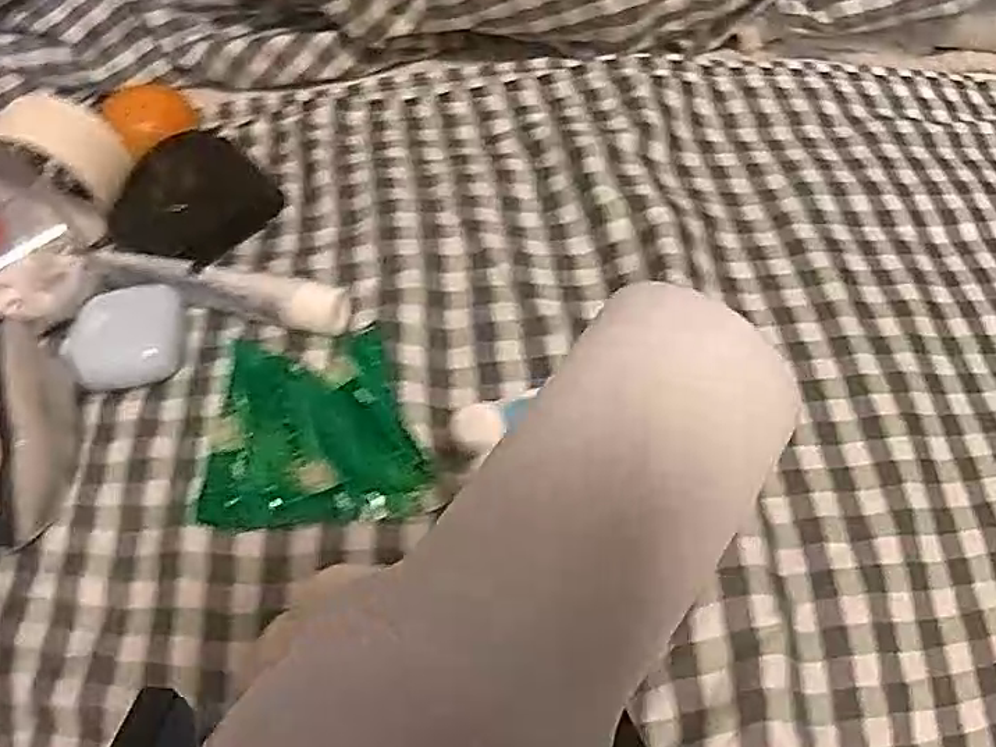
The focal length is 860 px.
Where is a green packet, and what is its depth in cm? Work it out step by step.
Location: (313, 443)
Opposite edges: (304, 354), (316, 525)
Size in pixels = √((316 − 304)² + (525 − 354)²) = 171 px
Actual size ≈ 5.8 cm
Depth = focal length × actual size / size in pixels = 860 × 5.8 / 171 = 29.2 cm
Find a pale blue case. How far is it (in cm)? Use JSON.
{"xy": [125, 338], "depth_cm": 33.2}
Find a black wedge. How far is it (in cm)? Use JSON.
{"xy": [195, 192], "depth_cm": 36.0}
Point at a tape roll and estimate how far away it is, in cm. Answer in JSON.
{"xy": [49, 143], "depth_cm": 33.5}
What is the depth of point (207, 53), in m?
0.451
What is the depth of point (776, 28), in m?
0.422
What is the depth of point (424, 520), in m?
0.281
